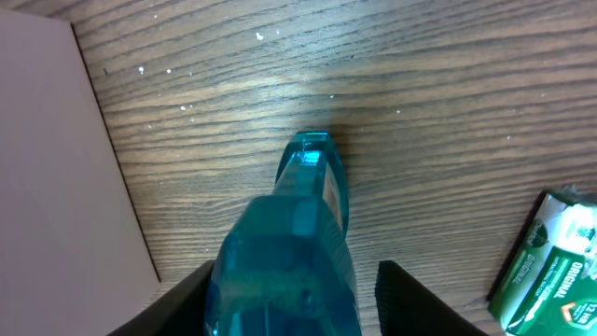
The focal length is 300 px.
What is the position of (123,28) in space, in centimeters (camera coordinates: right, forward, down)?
(-10.1, 17.6, -8.1)

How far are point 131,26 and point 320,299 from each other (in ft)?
0.612

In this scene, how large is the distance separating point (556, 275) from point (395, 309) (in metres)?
0.144

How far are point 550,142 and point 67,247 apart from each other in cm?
26.6

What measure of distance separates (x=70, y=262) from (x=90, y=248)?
0.56 inches

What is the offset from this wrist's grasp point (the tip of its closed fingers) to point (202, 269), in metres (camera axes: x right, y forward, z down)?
(-0.026, -0.010, -0.006)

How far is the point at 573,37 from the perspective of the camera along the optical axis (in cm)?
15.2

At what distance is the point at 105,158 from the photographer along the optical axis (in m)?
0.190

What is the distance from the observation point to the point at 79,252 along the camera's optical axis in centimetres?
16.1

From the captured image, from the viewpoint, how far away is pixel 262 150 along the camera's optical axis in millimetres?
188

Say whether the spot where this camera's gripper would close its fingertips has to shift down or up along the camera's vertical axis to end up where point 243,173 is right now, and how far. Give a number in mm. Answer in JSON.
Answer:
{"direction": "up", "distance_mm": 31}

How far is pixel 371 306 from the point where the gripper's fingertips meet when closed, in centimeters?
14.3

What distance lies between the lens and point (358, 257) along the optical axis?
20.2 centimetres

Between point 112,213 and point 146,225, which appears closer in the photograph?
point 112,213

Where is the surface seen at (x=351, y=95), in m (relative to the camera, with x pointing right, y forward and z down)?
(0.032, 0.172, -0.041)

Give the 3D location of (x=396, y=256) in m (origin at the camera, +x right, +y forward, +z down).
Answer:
(0.066, 0.198, 0.059)

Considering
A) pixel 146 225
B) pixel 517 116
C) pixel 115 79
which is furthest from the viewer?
pixel 146 225

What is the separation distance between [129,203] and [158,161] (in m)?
0.038

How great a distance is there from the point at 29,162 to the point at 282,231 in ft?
0.469

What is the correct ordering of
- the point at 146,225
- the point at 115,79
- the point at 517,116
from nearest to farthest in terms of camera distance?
the point at 517,116 < the point at 115,79 < the point at 146,225

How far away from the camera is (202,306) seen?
0.077m

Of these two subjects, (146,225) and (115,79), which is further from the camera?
(146,225)

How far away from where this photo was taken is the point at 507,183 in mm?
177

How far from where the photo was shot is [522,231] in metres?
0.184

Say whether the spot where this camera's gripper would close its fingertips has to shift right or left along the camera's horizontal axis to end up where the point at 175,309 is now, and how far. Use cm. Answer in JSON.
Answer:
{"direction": "left", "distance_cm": 2.5}

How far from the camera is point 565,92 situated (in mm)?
159
